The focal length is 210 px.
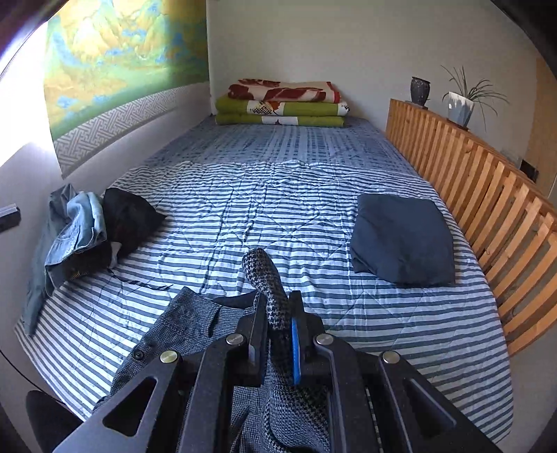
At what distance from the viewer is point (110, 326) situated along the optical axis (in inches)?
12.53

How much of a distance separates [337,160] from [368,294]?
0.627 metres

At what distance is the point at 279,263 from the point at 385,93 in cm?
185.3

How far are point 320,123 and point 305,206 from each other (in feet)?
3.129

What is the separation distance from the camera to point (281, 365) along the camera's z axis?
98mm

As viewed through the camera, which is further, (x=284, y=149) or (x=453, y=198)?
(x=284, y=149)

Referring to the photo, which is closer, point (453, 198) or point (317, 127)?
point (453, 198)

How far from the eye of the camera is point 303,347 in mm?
78

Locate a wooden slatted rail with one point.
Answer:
(487, 194)

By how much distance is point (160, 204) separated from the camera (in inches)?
24.03

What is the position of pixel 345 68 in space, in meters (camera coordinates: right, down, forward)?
(0.554, -1.423, 1.284)

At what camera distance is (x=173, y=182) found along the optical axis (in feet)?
2.341

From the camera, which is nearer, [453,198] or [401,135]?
[453,198]

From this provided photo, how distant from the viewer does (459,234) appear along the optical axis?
1.568ft

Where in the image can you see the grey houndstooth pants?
(195, 335)

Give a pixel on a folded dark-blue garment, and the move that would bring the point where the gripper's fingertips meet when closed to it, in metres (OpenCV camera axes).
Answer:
[402, 241], offset (0.271, -0.036, 0.288)

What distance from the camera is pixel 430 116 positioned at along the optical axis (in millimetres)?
644

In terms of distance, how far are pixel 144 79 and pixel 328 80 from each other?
1391 millimetres

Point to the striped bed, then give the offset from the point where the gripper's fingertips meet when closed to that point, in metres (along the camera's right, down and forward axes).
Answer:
(265,194), offset (-0.041, -0.171, 0.491)

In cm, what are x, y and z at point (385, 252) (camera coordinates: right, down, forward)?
(22.1, 2.3, 40.5)

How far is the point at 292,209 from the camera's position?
564mm
